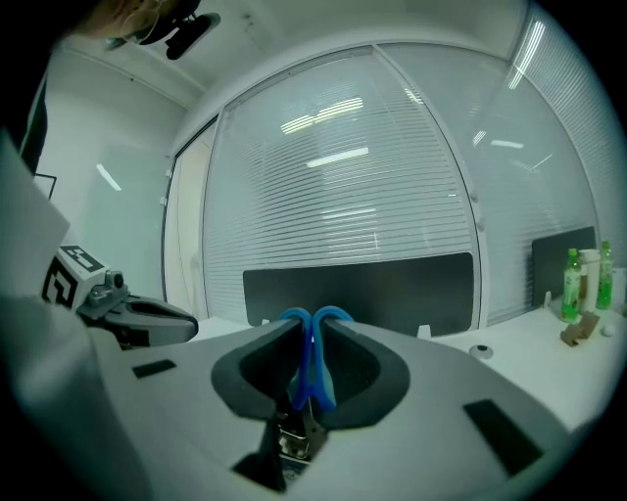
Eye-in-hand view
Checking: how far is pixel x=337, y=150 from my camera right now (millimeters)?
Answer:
509 millimeters
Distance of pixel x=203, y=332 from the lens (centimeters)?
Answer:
49.6 centimeters
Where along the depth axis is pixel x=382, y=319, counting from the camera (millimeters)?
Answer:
384 millimeters
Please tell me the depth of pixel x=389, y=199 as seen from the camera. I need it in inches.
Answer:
17.1 inches
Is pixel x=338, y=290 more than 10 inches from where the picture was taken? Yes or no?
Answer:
Yes
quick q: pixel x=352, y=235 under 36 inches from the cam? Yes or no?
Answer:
Yes
